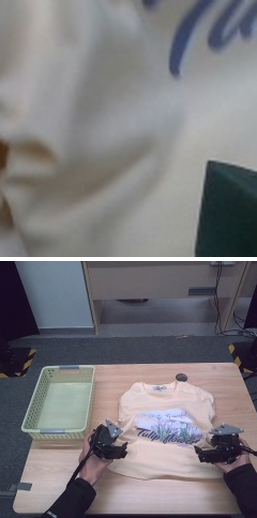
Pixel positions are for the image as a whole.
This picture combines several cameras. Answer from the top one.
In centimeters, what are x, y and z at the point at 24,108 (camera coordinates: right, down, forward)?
(-3.3, -0.7, 14.6)

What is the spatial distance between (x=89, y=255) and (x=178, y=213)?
31 mm

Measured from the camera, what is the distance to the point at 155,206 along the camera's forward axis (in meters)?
0.151

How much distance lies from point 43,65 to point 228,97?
2.59 inches

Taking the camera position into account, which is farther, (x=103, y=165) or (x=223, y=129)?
(x=223, y=129)

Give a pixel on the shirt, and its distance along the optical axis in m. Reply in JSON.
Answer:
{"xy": [22, 114], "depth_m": 0.144}

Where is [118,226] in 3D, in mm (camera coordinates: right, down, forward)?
(-3, 31, 148)

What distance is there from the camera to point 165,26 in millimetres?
179

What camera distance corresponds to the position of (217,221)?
10.1 centimetres

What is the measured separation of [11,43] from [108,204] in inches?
2.44

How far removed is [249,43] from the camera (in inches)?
7.25

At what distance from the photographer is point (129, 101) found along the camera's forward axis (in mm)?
163

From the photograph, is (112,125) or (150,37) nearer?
(112,125)

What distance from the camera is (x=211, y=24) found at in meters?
0.183

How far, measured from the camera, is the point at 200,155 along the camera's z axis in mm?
163

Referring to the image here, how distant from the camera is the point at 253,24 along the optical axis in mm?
186

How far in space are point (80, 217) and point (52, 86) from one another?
0.138 ft
